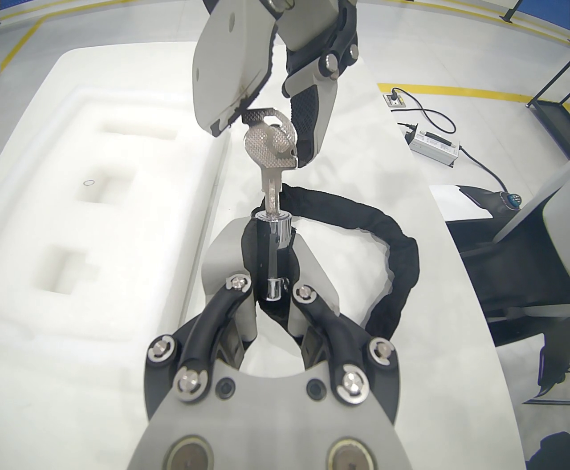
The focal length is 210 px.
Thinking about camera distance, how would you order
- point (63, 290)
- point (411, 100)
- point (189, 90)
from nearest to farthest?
point (63, 290) → point (189, 90) → point (411, 100)

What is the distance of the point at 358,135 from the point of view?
0.323 meters

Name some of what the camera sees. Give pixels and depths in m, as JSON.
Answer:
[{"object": "lock", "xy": [272, 232], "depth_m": 0.112}, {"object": "floor socket", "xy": [394, 99], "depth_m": 1.290}, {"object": "key", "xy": [270, 147], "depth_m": 0.100}, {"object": "small grey corded power brick", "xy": [434, 144], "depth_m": 1.060}]

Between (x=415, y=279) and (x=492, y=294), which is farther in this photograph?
(x=492, y=294)

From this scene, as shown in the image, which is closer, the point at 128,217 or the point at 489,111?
the point at 128,217

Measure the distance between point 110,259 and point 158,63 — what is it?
379 millimetres

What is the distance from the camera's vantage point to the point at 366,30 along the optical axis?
1.656 meters

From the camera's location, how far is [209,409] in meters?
0.054

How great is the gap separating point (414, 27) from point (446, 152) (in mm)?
1703

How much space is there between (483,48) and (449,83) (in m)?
1.042

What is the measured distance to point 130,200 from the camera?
0.686 feet

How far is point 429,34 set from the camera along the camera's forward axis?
1728mm

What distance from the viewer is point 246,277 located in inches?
3.66

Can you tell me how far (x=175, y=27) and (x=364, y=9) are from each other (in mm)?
1729

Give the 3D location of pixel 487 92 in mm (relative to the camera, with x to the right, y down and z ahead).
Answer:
(1610, -1096, 1427)

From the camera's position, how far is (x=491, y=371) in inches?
7.76

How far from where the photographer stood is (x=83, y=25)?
5.107 ft

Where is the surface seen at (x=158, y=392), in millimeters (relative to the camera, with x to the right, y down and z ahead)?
(-34, 46, 61)
